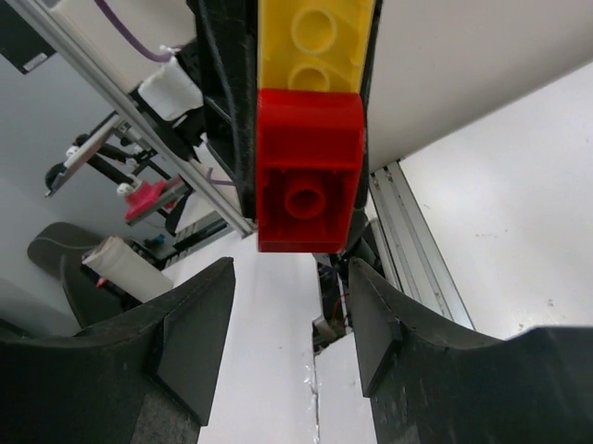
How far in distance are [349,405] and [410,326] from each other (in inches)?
16.28

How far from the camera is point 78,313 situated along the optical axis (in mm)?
1510

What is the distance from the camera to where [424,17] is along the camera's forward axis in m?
0.624

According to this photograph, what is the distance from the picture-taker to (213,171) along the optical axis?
2.540ft

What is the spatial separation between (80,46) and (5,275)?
2.239 metres

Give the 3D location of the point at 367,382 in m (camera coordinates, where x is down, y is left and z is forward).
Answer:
(0.046, -0.018, 0.101)

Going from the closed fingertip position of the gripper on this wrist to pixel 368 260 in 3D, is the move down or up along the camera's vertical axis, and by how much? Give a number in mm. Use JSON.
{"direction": "down", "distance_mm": 41}

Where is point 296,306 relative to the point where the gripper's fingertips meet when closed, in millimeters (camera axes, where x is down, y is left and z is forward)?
(127, 9, 460)

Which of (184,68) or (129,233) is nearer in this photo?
(184,68)

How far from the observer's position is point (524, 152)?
0.559 metres

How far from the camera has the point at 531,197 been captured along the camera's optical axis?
49.8 cm

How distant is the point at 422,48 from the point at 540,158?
0.935ft

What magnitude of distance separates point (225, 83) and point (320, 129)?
53 millimetres

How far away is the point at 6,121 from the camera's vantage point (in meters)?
2.050

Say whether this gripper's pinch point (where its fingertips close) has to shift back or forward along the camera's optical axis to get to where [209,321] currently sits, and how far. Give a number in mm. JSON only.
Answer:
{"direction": "back", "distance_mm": 39}

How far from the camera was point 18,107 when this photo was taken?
201.3 centimetres

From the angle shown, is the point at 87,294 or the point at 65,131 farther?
the point at 65,131

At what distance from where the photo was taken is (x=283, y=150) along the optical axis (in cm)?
10.7

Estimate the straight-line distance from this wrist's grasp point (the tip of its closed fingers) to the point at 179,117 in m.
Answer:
0.401

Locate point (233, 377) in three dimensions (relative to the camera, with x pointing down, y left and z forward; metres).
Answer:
(0.254, 0.115, 0.579)

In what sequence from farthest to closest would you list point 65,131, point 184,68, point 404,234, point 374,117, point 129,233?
point 129,233, point 65,131, point 374,117, point 404,234, point 184,68

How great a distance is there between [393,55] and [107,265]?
70.7cm

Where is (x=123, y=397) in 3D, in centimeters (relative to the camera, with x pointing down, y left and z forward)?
(3.1, 3.1, 6.2)

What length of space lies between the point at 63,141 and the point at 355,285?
2524mm

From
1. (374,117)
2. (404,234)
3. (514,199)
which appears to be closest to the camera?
(514,199)

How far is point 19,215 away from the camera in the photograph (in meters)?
2.326

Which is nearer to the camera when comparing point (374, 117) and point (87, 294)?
point (374, 117)
